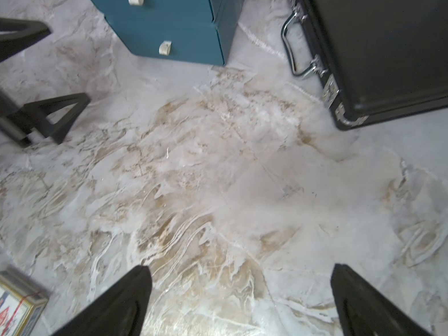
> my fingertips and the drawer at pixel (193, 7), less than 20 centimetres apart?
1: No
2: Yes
1
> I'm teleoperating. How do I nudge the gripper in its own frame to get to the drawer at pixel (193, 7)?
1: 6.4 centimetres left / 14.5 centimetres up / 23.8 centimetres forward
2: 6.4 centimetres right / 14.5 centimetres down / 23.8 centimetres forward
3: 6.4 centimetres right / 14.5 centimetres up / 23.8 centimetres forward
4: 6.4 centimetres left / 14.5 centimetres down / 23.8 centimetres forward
1
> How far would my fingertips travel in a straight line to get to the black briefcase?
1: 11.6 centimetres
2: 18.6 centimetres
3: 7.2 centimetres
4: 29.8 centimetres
4
